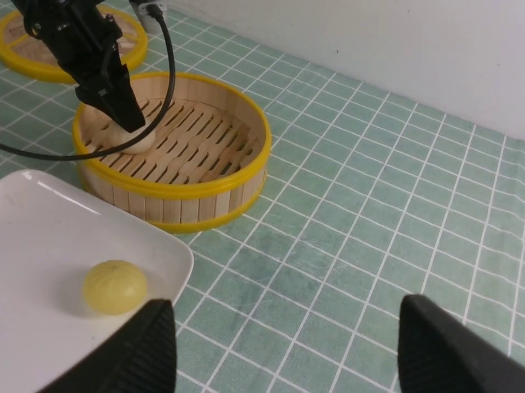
For the yellow bun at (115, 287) to get to the plate at (4, 326), it must be dragged across the image to the left.
If the steamer basket at (166, 197) were picked up and set down at the plate at (4, 326), it would have traveled across the image to the left.
Vertical direction in the photo, the steamer basket at (166, 197) to the plate at (4, 326): down.
Considering only the image's vertical axis, the way the yellow bun lies from the steamer basket at (166, 197) is down.
